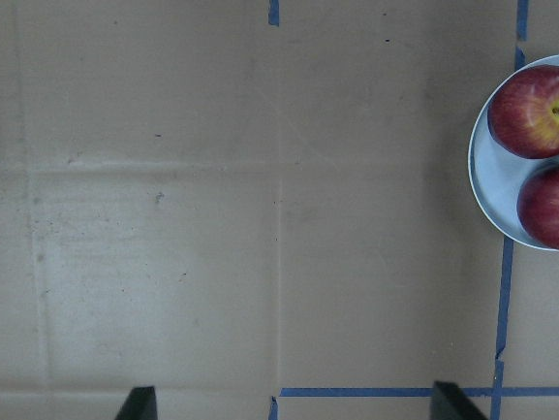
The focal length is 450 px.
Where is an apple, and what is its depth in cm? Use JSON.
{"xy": [528, 106], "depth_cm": 36.3}
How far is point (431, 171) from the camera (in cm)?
44.1
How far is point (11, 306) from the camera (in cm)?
46.9
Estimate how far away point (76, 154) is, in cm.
44.6
